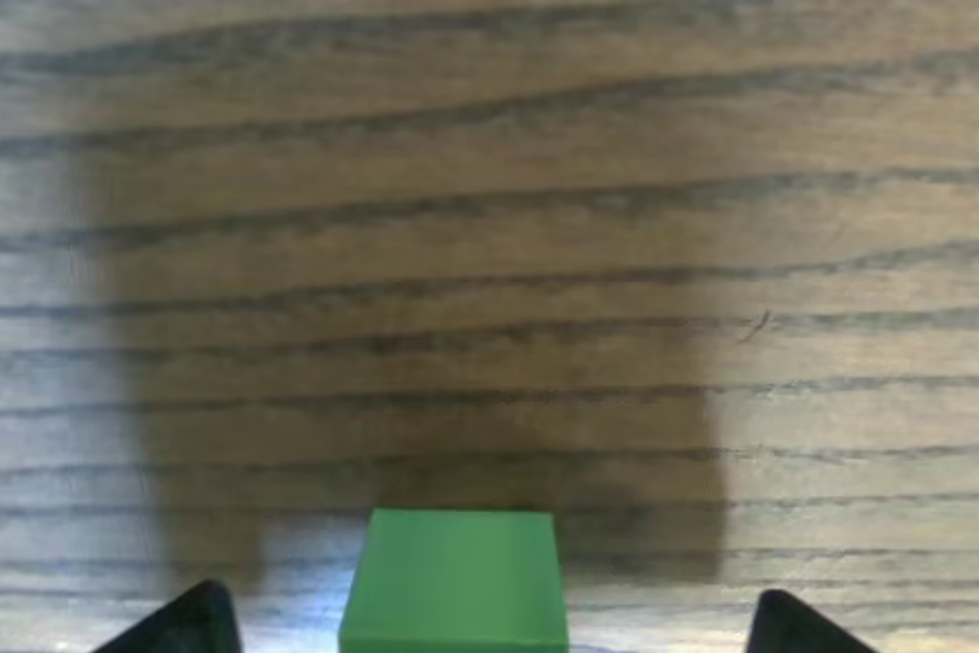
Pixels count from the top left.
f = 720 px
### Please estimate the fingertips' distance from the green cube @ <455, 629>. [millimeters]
roughly 17 mm

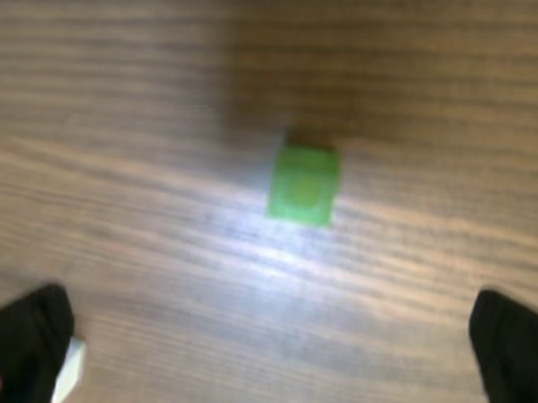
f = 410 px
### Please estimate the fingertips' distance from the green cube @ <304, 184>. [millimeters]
roughly 71 mm

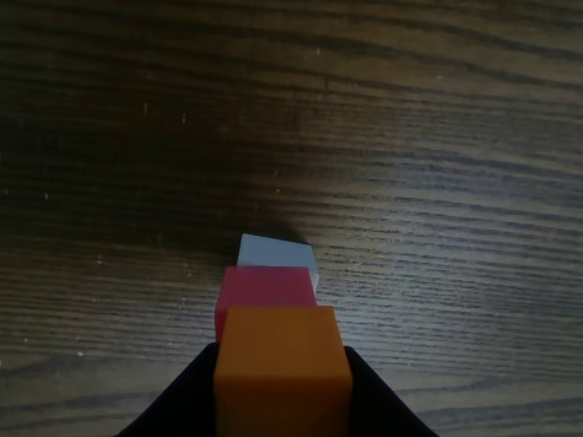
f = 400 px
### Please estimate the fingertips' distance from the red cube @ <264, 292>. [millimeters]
roughly 21 mm

